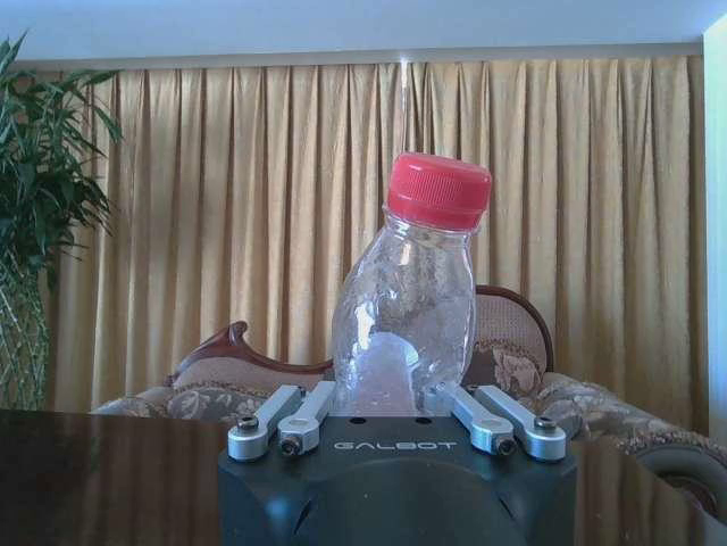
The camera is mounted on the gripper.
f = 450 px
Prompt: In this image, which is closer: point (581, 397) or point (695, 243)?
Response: point (581, 397)

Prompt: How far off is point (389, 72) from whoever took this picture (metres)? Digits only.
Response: 2.51

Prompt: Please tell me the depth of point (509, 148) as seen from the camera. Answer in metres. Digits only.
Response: 2.48

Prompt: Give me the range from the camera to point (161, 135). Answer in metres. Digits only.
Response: 2.62

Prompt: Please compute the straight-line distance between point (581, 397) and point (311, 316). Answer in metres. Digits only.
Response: 1.46

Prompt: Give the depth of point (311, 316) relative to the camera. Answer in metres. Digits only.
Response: 2.49

